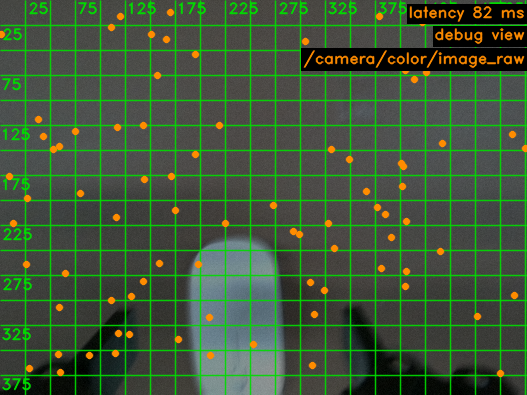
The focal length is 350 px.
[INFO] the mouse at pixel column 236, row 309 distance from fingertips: 2.3 inches.
